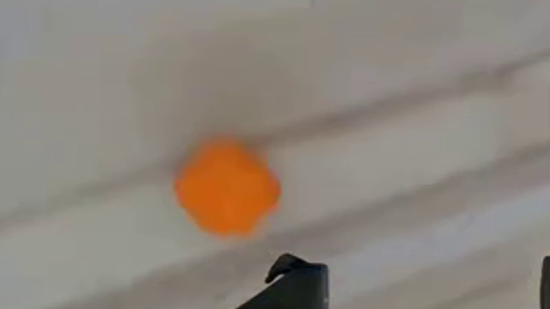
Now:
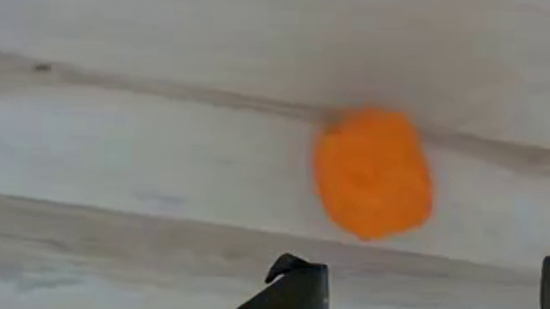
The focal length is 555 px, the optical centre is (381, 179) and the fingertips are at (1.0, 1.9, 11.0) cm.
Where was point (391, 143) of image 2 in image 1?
[231, 162]
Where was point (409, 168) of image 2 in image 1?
[250, 171]
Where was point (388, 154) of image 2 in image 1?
[232, 170]
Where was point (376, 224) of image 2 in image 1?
[242, 220]
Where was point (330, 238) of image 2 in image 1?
[226, 244]
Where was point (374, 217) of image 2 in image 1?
[238, 216]
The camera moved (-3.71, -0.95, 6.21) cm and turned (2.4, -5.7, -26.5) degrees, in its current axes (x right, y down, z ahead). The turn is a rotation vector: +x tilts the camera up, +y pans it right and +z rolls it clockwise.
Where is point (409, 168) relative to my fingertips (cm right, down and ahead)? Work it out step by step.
Match in image 1: (250, 171)
Lens distortion: small
Corrected for the turn = (250, 171) rotated by (-2.4, 5.7, 26.5) degrees = (317, 149)
Shift in x = 317 - 409 = -92 px
Pixels from centre = 317 - 381 = -64 px
Depth = (focal length * move right - pixels from centre * move ahead) / shift = (555 * (-3.71) - (-64) * 6.21) / (-92) = (-2059.05 - (-397.44)) / (-92) = -1661.61 / (-92) = 18.1 cm
Right of the camera = (x - centre x) * depth / focal length = (409 - 381) * 18.1 / 555 = 0.9 cm
Down from the camera = (y - centre y) * depth / focal length = (168 - 179) * 18.1 / 555 = -0.4 cm
Offset = (right, down, depth) - fingertips = (0.9, -0.4, 18.1) - (1.0, 1.9, 11.0) = (-0.1, -2.3, 7.1) cm
If I closed now, would that point be between the fingertips? no
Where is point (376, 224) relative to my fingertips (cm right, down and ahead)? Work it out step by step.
Match in image 1: (242, 220)
Lens distortion: small
Corrected for the turn = (242, 220) rotated by (-2.4, 5.7, 26.5) degrees = (289, 189)
Shift in x = 289 - 376 = -87 px
Pixels from centre = 289 - 381 = -92 px
Depth = (focal length * move right - pixels from centre * move ahead) / shift = (555 * (-3.71) - (-92) * 6.21) / (-87) = (-2059.05 - (-571.32)) / (-87) = -1487.73 / (-87) = 17.1 cm
Right of the camera = (x - centre x) * depth / focal length = (376 - 381) * 17.1 / 555 = -0.2 cm
Down from the camera = (y - centre y) * depth / focal length = (224 - 179) * 17.1 / 555 = 1.4 cm
Offset = (right, down, depth) - fingertips = (-0.2, 1.4, 17.1) - (1.0, 1.9, 11.0) = (-1.2, -0.5, 6.1) cm
If I closed now, would that point be between the fingertips? no
